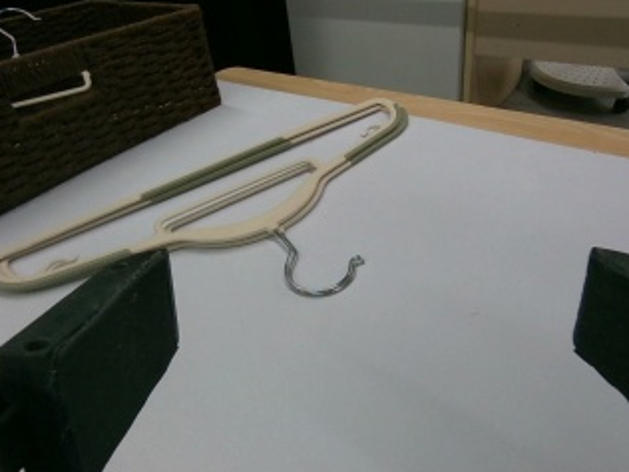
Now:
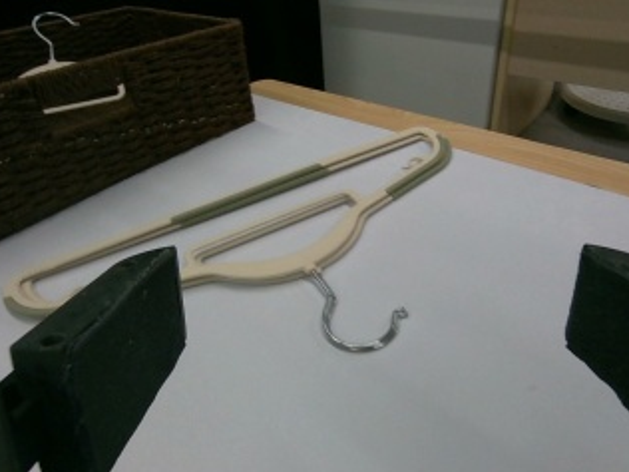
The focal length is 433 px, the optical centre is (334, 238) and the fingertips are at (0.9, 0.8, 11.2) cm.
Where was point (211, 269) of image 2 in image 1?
[180, 236]
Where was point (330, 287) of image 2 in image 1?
[292, 244]
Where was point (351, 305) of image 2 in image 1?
[311, 258]
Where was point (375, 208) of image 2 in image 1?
[335, 172]
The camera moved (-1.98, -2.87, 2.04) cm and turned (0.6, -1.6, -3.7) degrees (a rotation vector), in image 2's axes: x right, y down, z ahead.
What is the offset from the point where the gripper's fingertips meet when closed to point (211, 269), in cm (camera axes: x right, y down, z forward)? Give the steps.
Match in image 1: (180, 236)
Lens distortion: small
Without the rotation = (180, 236) rotated by (-0.6, 1.6, 3.7) degrees = (194, 231)
Disparity in y = 231 - 269 = -38 px
Pixels from centre = 231 - 238 = -7 px
Depth = (focal length * move down - pixels from centre * move ahead) / disparity = (433 * (-2.87) - (-7) * 2.04) / (-38) = (-1242.71 - (-14.28)) / (-38) = -1228.43 / (-38) = 32.3 cm
Right of the camera = (x - centre x) * depth / focal length = (211 - 334) * 32.3 / 433 = -9.2 cm
Down from the camera = (y - centre y) * depth / focal length = (269 - 238) * 32.3 / 433 = 2.3 cm
From the fingertips = (right, down, depth) - fingertips = (-9.2, 2.3, 32.3) - (0.9, 0.8, 11.2) = (-10.1, 1.5, 21.1) cm
Would the fingertips close on that exact spot? no
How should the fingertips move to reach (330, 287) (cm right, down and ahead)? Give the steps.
Match in image 1: (292, 244)
Lens distortion: small
Without the rotation = (292, 244) rotated by (-0.6, 1.6, 3.7) degrees = (304, 246)
Disparity in y = 246 - 287 = -41 px
Pixels from centre = 246 - 238 = 8 px
Depth = (focal length * move down - pixels from centre * move ahead) / disparity = (433 * (-2.87) - 8 * 2.04) / (-41) = (-1242.71 - 16.32) / (-41) = -1259.03 / (-41) = 30.7 cm
Right of the camera = (x - centre x) * depth / focal length = (330 - 334) * 30.7 / 433 = -0.3 cm
Down from the camera = (y - centre y) * depth / focal length = (287 - 238) * 30.7 / 433 = 3.5 cm
From the fingertips = (right, down, depth) - fingertips = (-0.3, 3.5, 30.7) - (0.9, 0.8, 11.2) = (-1.2, 2.7, 19.5) cm
Would the fingertips close on that exact spot? no
